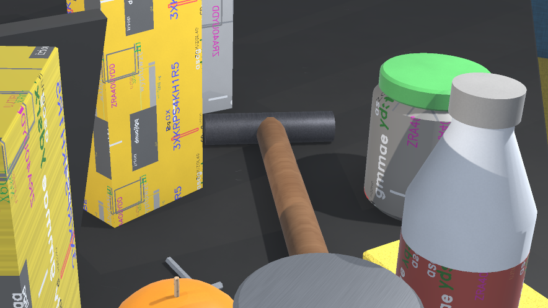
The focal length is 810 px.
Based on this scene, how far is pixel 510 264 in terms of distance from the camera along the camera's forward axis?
0.34m

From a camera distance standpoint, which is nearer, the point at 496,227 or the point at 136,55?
the point at 496,227

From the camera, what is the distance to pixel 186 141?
59.2cm

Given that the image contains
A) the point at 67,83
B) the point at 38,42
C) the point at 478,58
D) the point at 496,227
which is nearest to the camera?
the point at 496,227

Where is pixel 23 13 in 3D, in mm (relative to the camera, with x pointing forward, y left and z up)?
(1015, 313, 176)

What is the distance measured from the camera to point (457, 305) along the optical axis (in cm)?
34.9

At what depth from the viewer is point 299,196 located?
56.4 cm

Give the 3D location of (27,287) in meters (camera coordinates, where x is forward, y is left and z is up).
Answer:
(0.224, 0.068, -0.037)

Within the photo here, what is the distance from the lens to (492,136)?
1.083ft

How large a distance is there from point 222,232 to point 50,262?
0.32 m

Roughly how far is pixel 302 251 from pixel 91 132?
159 mm

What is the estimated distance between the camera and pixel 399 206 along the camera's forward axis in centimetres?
57.8

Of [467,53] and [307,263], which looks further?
[467,53]

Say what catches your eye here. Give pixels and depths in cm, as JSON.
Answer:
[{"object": "bottle", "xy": [471, 204], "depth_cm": 33.3}, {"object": "hammer", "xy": [280, 163], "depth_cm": 60.9}]

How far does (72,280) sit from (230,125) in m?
0.39

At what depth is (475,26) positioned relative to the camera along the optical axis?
3.376 ft

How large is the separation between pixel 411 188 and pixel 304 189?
228 millimetres

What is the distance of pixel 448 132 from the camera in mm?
343
